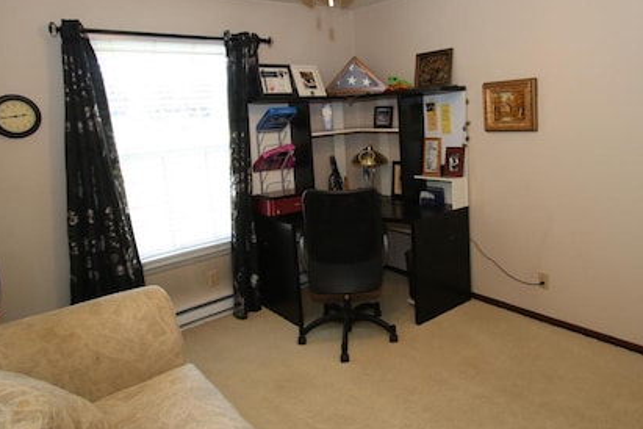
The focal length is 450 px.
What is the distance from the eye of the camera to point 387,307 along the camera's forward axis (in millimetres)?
3436

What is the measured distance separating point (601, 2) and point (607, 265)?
152 centimetres

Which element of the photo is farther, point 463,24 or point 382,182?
point 382,182

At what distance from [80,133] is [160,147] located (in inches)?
20.8

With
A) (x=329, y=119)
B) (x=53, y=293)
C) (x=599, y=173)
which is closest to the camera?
(x=599, y=173)

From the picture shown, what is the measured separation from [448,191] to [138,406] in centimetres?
237

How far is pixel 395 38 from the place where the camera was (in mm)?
3576

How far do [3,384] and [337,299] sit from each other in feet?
5.93

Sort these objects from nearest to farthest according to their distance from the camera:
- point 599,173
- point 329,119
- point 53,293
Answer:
point 599,173, point 53,293, point 329,119

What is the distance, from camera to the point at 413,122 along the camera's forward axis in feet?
11.4

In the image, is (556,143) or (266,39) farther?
(266,39)

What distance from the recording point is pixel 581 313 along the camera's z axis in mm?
2735

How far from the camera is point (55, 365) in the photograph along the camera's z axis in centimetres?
185

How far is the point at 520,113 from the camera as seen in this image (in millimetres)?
2779

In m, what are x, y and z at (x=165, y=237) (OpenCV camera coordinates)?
(-1.08, 0.14, 3.33)

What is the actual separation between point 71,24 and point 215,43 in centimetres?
90

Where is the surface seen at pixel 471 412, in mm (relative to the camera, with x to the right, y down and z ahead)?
(743, 958, 2202)

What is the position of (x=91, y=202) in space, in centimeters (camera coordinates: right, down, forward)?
(-136, -9, 286)

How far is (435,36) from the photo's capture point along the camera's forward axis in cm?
324

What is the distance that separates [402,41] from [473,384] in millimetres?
2583

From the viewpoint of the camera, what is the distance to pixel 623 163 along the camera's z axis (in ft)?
7.67

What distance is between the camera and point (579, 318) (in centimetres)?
275

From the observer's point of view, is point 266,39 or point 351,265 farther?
point 266,39
